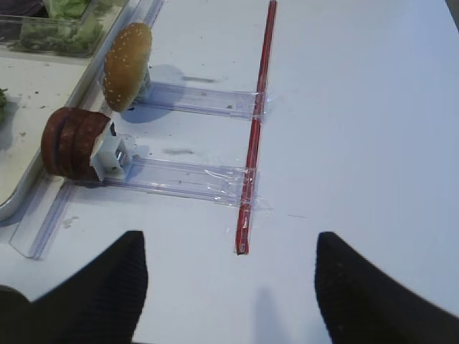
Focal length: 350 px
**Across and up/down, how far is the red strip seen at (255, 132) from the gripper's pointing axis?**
Move 2.8 centimeters right and 3.5 centimeters down.

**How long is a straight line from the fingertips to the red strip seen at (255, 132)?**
Distance is 26.7 centimeters.

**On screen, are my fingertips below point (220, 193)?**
Yes.

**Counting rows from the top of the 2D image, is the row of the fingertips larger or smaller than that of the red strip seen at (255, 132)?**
The row number is larger for the fingertips.

